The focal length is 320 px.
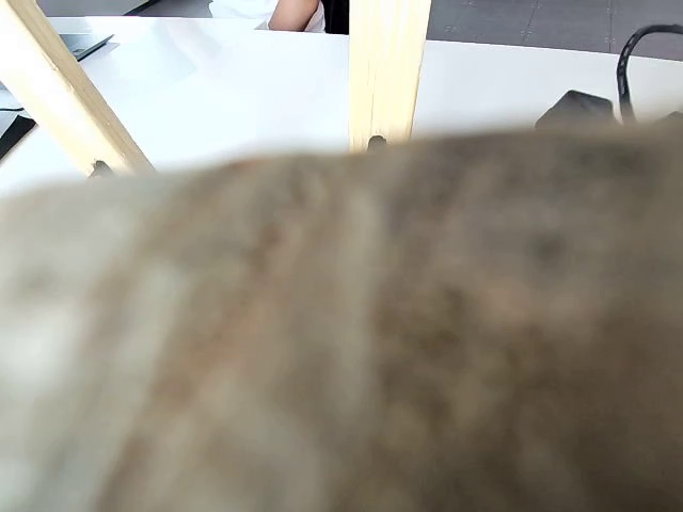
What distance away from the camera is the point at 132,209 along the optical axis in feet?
0.253

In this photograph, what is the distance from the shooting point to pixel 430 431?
6.9 centimetres

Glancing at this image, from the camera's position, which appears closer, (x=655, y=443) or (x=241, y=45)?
(x=655, y=443)

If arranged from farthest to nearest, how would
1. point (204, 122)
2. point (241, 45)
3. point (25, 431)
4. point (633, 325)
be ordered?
point (241, 45), point (204, 122), point (633, 325), point (25, 431)

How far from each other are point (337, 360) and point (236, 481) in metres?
0.031

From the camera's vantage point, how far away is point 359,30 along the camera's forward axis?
0.259 feet

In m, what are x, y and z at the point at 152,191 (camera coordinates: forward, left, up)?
(0.080, 0.049, 0.021)

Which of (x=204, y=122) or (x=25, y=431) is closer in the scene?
(x=25, y=431)

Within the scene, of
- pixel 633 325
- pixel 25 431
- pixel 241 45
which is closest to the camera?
pixel 25 431

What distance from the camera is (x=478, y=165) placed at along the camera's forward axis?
0.307 ft

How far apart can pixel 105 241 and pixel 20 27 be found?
0.196ft

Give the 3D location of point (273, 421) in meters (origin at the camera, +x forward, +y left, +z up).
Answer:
(0.071, 0.017, -0.031)

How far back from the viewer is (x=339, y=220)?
0.265ft

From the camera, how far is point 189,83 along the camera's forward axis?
0.501m

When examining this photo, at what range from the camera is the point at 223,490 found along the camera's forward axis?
0.060 meters

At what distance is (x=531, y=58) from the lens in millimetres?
451

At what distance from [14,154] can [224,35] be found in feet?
1.264

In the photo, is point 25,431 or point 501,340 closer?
point 25,431

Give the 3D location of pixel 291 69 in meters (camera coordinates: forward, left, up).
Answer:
(0.500, 0.094, 0.320)

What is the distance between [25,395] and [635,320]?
0.125 m

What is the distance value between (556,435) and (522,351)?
0.086 ft

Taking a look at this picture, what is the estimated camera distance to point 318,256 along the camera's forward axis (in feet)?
0.295

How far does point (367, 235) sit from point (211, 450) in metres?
0.063
